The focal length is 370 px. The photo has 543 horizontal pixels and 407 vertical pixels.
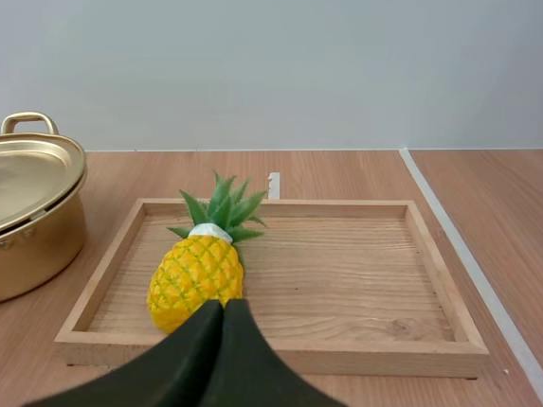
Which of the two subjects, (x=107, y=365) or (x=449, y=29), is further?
(x=449, y=29)

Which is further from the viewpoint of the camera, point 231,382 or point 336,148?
point 336,148

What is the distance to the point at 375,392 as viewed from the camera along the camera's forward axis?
0.702 feet

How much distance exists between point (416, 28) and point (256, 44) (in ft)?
0.554

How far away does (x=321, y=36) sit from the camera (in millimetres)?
396

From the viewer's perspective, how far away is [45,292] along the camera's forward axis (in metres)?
0.283

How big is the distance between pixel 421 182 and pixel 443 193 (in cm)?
2.8

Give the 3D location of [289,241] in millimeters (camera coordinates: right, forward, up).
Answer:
(15, 317, -33)

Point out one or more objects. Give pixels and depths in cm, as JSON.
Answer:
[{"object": "pineapple", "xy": [193, 274], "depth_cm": 20.9}]

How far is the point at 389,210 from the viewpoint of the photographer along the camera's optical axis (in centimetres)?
33.7

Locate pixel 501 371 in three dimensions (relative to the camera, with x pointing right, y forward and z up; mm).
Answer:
(142, 223, -104)

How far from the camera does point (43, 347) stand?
241 mm

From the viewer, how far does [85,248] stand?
0.327 meters

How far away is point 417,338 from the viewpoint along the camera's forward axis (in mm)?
235

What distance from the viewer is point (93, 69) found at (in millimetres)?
423

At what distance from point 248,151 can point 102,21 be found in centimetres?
21.6

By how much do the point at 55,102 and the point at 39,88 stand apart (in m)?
0.022

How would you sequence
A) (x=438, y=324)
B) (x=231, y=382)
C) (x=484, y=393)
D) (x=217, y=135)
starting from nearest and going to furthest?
(x=231, y=382) < (x=484, y=393) < (x=438, y=324) < (x=217, y=135)
